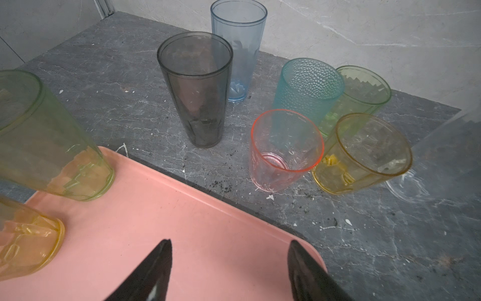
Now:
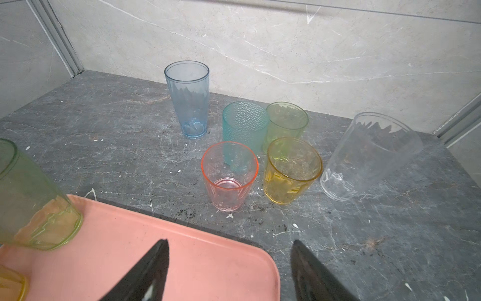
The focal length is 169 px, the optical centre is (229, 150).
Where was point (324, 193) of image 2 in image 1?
[388, 189]
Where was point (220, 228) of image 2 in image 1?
[259, 209]
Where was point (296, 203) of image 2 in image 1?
[351, 195]
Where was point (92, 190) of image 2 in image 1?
[123, 145]
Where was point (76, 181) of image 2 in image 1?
[108, 133]
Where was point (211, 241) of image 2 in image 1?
[248, 222]
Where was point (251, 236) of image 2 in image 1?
[294, 225]
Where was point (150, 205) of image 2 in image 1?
[183, 170]
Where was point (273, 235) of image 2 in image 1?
[321, 228]
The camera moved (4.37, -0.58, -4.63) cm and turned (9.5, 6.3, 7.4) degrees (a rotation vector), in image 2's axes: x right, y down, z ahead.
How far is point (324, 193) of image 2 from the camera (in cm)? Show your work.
Same point in image 1: (388, 189)
Lens distortion: small
With the camera's turn undone = (388, 189) rotated by (-9.5, -6.3, -7.4) degrees = (367, 196)
Parallax in x = 367 - 324 = 43 px
Pixels from centre = 367 - 229 = 138 px
Depth = (focal length * move right - pixels from centre * move ahead) / parallax = (169 * 4.37 - 138 * (-4.63)) / 43 = (738.53 - (-638.94)) / 43 = 1377.47 / 43 = 32.0 cm
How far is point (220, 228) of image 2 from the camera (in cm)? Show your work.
Same point in image 1: (259, 209)
Lens distortion: small, but non-square pixels can throw off triangulation
Depth by eye ~ 27.6 cm
